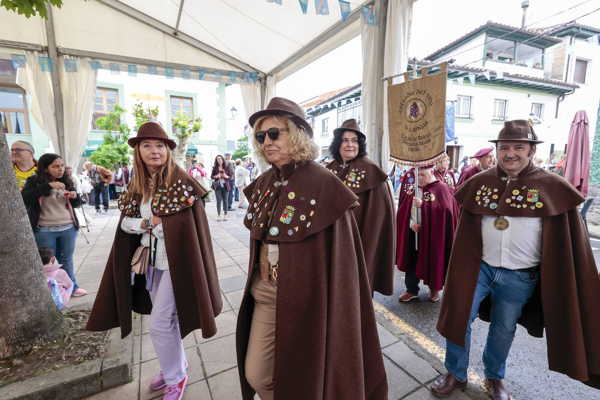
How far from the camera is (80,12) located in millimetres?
6242

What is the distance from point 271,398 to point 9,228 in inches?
97.2

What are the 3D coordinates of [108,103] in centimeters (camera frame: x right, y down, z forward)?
(-1232, -621, 1812)

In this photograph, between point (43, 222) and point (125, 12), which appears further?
point (125, 12)

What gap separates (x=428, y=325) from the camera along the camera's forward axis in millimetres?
3230

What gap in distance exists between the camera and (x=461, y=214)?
7.68 feet

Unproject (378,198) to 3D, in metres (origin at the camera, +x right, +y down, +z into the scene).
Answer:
(0.90, -0.02, 3.21)

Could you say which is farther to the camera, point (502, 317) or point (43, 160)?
point (43, 160)

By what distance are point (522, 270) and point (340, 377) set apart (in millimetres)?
1584

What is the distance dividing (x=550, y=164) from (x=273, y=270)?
19.0 m

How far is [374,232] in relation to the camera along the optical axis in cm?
315

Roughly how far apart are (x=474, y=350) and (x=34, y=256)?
425cm

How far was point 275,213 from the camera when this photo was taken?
5.38 feet

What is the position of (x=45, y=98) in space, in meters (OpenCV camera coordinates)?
(-5.71, -2.27, 6.34)

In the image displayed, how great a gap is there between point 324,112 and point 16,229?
77.5ft

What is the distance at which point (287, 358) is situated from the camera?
1.50m

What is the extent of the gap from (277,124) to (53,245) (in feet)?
12.1

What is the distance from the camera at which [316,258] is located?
1521mm

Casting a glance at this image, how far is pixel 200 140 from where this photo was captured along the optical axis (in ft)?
66.1

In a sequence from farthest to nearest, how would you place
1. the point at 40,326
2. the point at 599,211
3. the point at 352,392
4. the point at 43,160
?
1. the point at 599,211
2. the point at 43,160
3. the point at 40,326
4. the point at 352,392

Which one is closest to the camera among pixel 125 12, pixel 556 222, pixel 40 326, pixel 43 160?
pixel 556 222

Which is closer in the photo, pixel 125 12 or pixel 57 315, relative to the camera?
pixel 57 315

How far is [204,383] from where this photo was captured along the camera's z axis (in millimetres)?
2348
